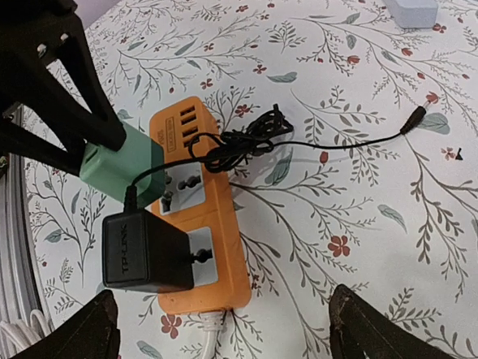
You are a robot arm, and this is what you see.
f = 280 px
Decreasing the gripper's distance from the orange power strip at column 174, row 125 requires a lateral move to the left.
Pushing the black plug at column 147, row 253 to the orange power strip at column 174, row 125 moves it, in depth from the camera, farther
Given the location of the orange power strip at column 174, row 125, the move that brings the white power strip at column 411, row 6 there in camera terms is 0.21 meters left, 0.12 meters down and 0.02 meters forward.
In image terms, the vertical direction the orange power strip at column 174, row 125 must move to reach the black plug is down.
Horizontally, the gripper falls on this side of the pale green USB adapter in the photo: right
